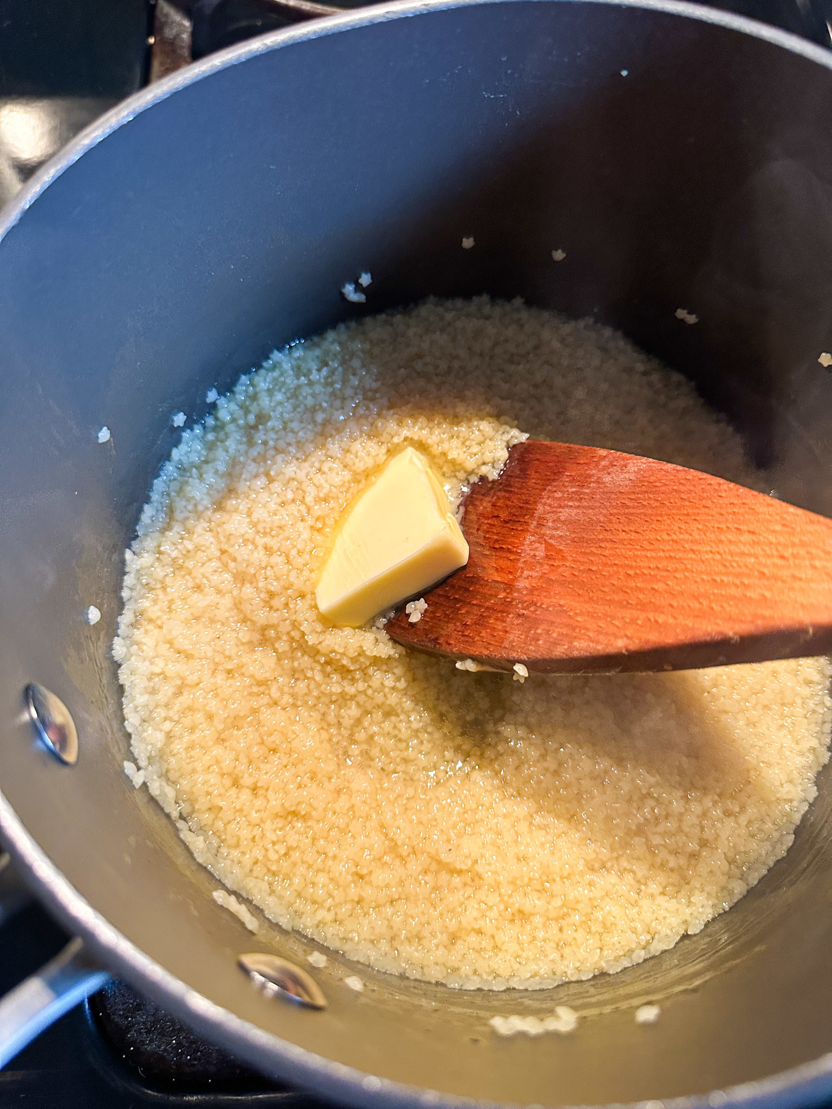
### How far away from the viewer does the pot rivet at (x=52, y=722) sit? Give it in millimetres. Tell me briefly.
176 mm.

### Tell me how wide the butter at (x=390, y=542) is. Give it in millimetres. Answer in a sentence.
It's about 24 mm across.

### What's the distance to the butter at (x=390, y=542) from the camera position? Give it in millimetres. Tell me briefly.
204 mm, roughly.

